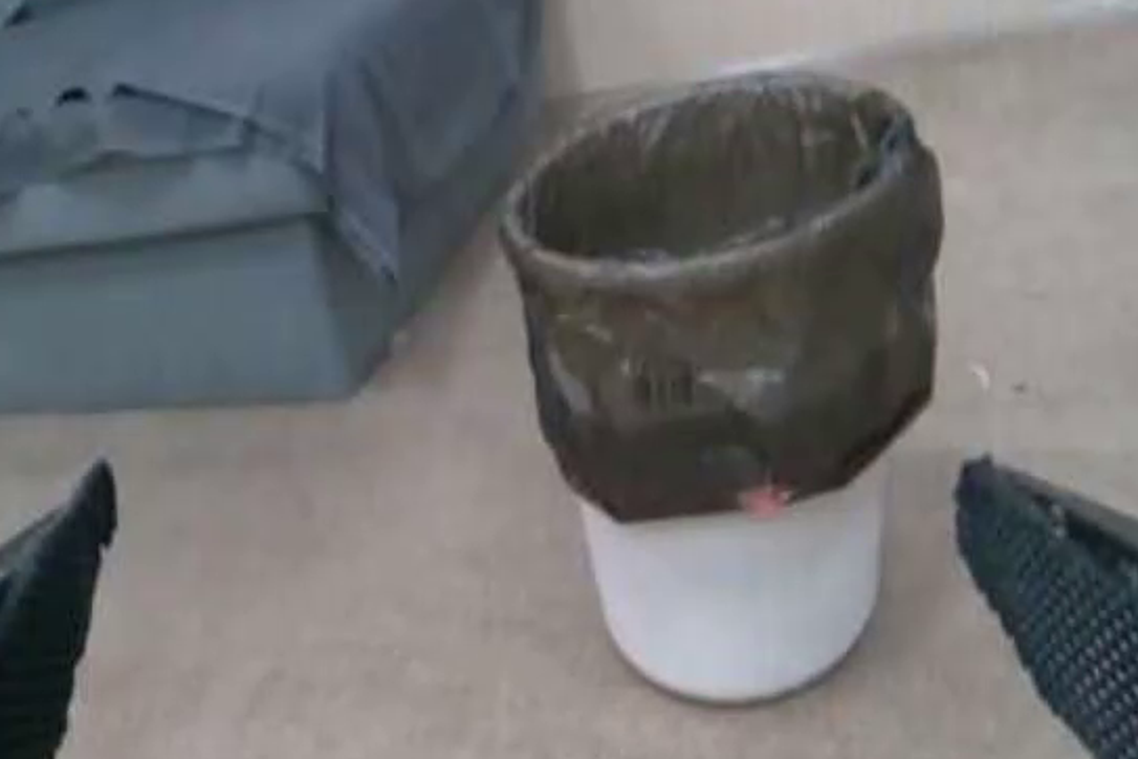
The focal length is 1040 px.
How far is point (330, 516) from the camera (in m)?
0.988
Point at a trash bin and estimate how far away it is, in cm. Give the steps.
Location: (755, 441)
Endpoints: (544, 430), (934, 349)
Span in the image = √((934 - 544)² + (430 - 349)²) = 398 px
Real span ≈ 23.0 cm
Depth = focal length · real span / span in the image = 1040 · 23.0 / 398 = 60.1 cm
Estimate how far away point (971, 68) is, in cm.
141.5
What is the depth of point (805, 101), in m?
0.691
